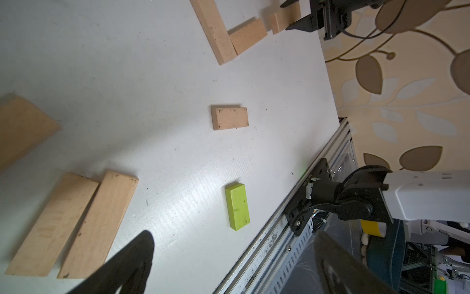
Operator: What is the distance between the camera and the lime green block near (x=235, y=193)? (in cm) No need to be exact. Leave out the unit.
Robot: 24
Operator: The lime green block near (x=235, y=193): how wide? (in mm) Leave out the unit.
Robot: 31
